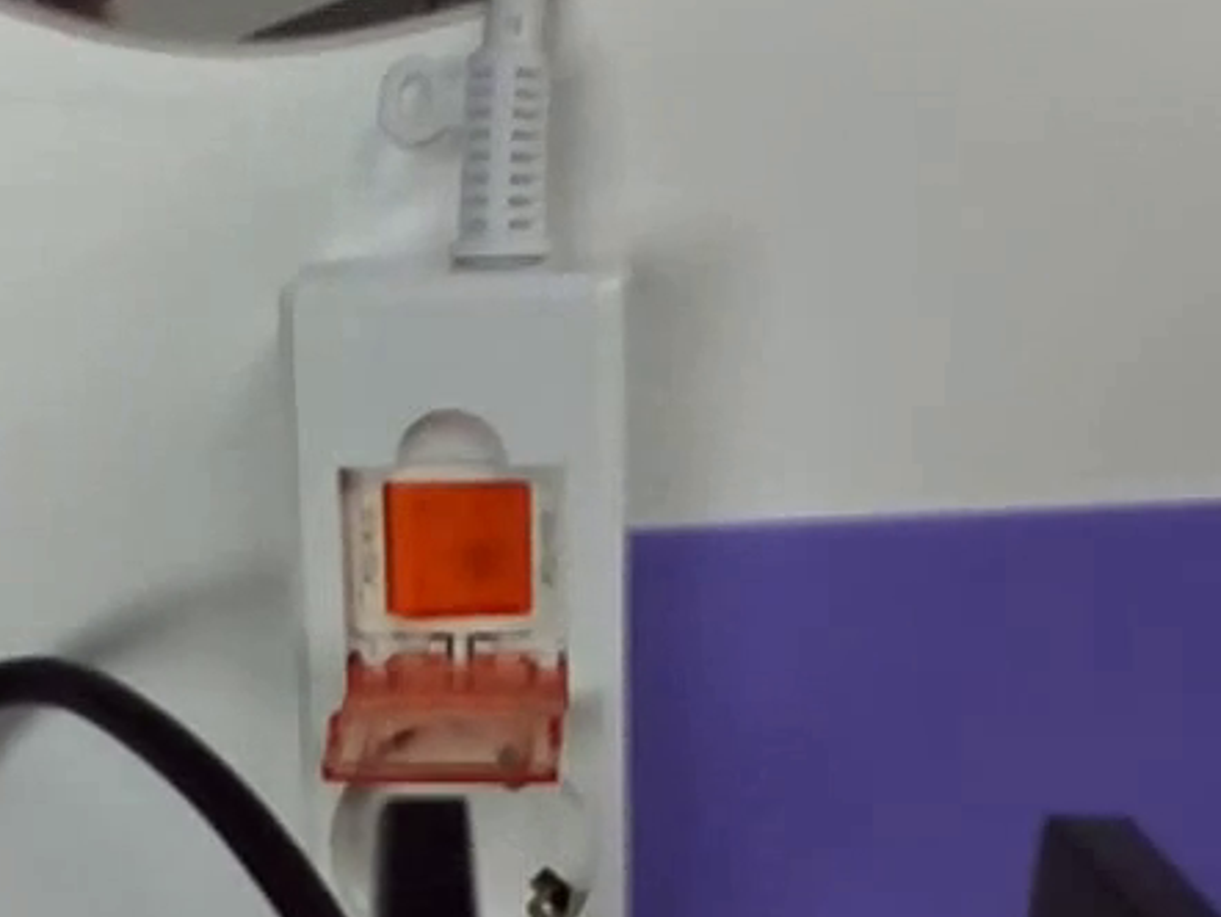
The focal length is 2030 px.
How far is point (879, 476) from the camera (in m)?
0.320
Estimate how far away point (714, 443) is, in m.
0.320
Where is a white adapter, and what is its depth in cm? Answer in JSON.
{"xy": [454, 365], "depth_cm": 27.9}
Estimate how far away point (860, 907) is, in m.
0.338
